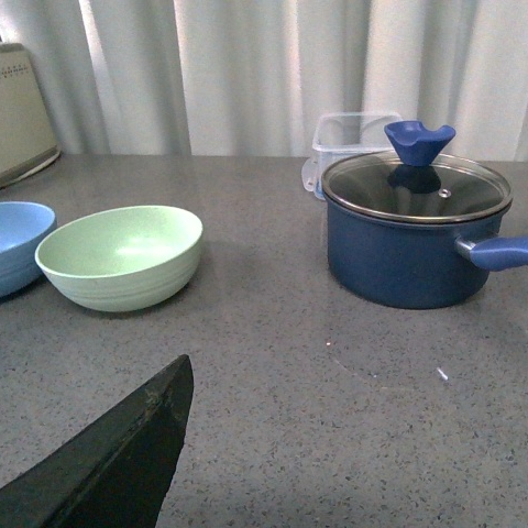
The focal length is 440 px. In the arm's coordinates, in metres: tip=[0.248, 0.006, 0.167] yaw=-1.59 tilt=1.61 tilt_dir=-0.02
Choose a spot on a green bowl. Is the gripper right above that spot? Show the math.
Green bowl: at (119, 254)
Going straight down, the gripper lands: below the picture
Offset right in the picture ≈ -0.223 m
Offset up in the picture ≈ 0.313 m
Picture right, in the arm's axes = (cos(yaw), sin(yaw)) = (cos(-1.59), sin(-1.59)) = (-0.019, -1.000)
Picture up, in the arm's axes = (-sin(yaw), cos(yaw)) = (1.000, -0.019)
Move = offset right × picture right + offset up × picture up = -0.223 × (-0.019, -1.000) + 0.313 × (1.000, -0.019) = (0.317, 0.217) m
New position = tip + move = (0.248, 0.006) + (0.317, 0.217) = (0.565, 0.223) m
Distance to move = √(0.317² + 0.217²) = 0.384 m
Lined up (within 0.02 m)? 0.384 ≥ 0.02, so no
